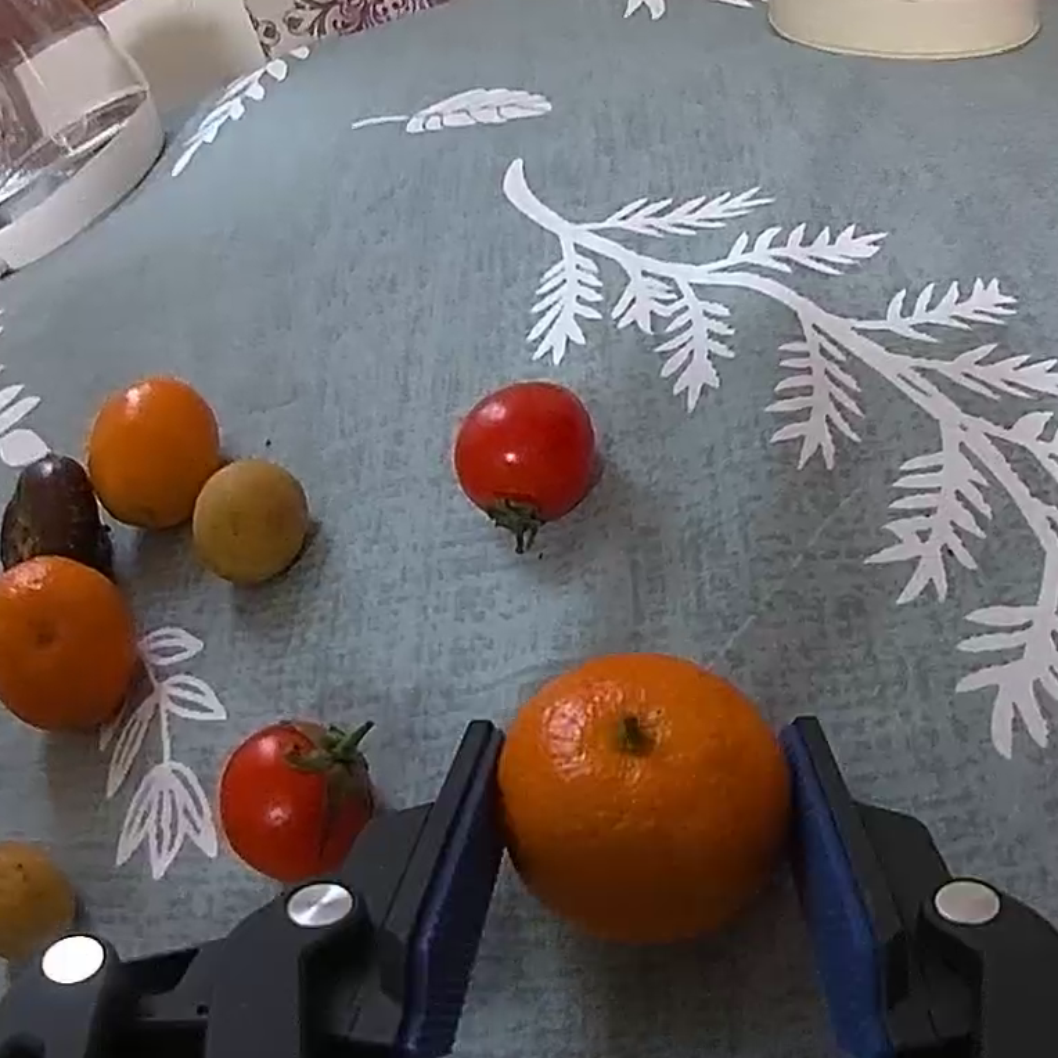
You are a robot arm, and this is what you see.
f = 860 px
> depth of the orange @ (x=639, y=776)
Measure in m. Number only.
0.098
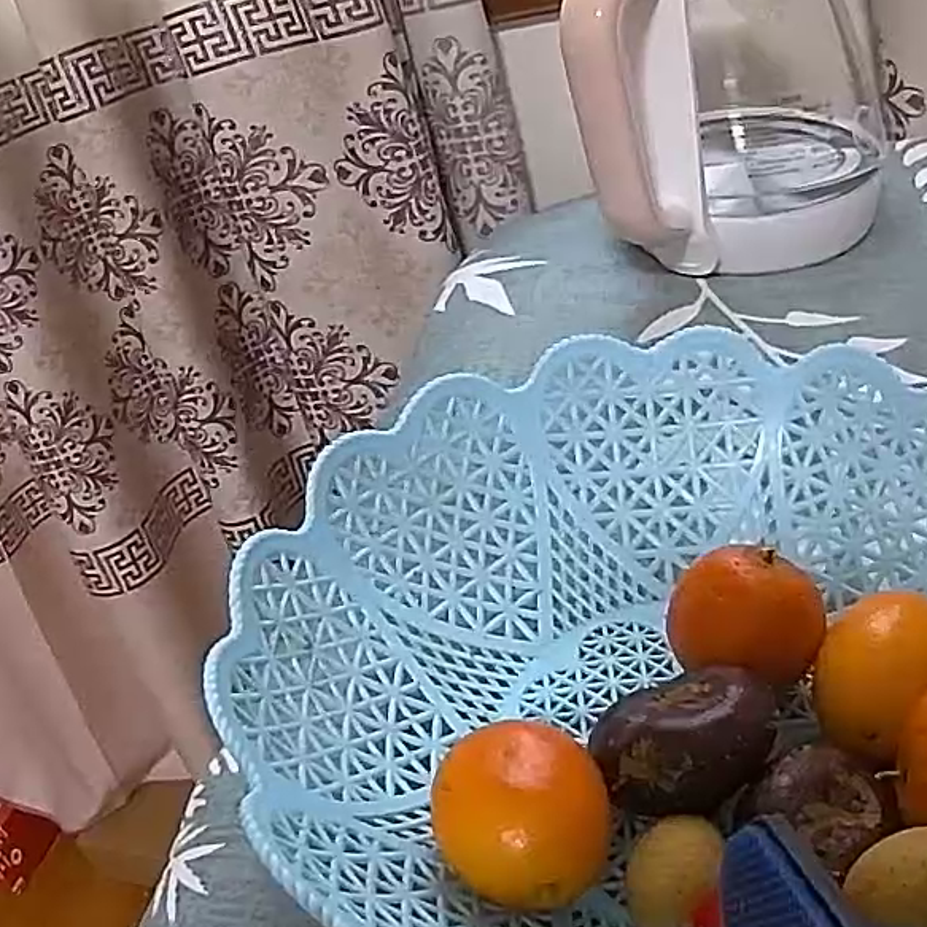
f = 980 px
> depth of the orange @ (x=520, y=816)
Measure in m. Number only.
0.185
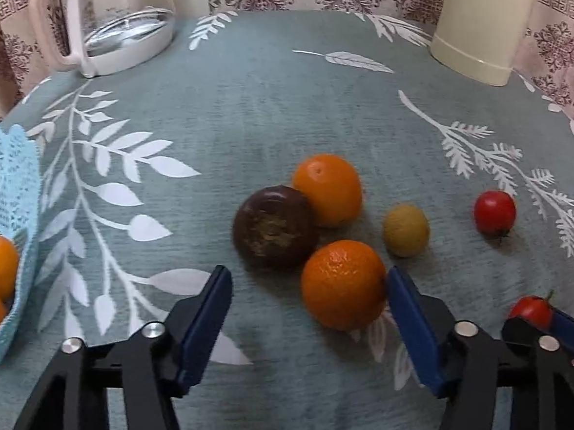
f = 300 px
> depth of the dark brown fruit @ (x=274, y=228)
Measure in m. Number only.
0.136
